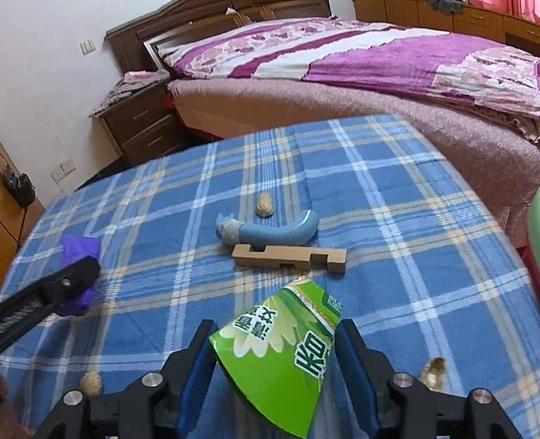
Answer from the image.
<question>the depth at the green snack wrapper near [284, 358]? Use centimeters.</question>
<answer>9.5 cm</answer>
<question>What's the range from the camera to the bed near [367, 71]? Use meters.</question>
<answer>0.692 m</answer>
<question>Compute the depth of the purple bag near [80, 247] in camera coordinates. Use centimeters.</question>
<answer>18.8 cm</answer>
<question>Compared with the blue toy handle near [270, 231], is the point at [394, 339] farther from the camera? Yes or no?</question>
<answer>No</answer>
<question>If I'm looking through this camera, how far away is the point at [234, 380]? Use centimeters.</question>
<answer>8.3 cm</answer>
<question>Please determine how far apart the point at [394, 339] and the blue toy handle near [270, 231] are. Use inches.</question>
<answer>4.1 in</answer>
